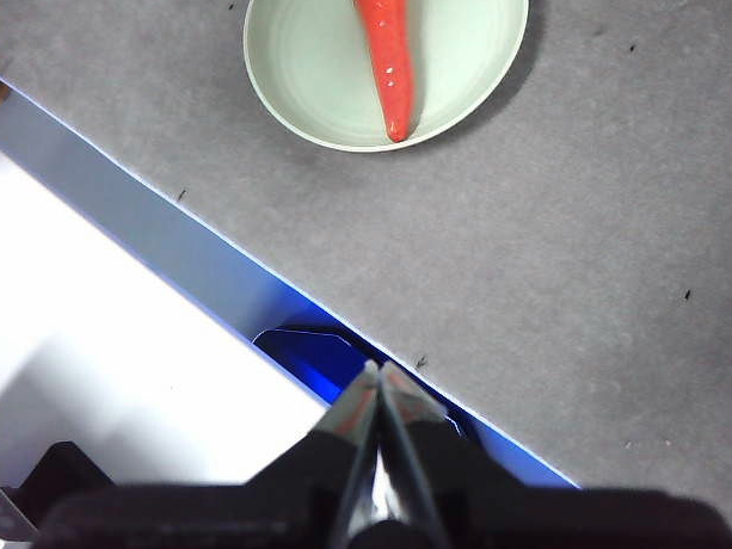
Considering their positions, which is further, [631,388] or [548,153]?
[548,153]

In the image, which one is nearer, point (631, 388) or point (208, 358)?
point (631, 388)

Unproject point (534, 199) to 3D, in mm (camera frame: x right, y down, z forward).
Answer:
(109, -48, 346)

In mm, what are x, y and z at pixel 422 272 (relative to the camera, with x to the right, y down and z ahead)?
(37, -1, 354)

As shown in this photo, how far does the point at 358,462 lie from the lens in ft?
0.31

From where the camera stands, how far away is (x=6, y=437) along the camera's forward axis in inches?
15.51

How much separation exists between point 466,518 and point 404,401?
49 millimetres

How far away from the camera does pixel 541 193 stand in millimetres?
346

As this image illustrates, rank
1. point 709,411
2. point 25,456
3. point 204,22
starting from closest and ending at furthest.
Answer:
point 709,411 → point 25,456 → point 204,22

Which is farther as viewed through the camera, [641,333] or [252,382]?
[252,382]

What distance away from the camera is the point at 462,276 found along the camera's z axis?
1.139 ft

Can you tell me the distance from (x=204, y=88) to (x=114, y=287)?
0.17 meters

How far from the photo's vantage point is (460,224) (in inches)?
13.96

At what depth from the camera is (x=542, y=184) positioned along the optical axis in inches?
13.65

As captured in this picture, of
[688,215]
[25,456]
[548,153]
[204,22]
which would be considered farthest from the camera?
[204,22]

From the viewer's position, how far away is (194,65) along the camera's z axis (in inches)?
16.94

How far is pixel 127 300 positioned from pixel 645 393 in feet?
1.14

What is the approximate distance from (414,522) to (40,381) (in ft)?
1.30

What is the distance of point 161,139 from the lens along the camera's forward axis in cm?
42.2

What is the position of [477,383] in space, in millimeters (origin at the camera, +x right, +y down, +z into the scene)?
(69, 68, 331)

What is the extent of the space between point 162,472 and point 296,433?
9.6cm

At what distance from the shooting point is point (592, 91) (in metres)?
0.35

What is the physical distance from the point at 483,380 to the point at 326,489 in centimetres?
27.3
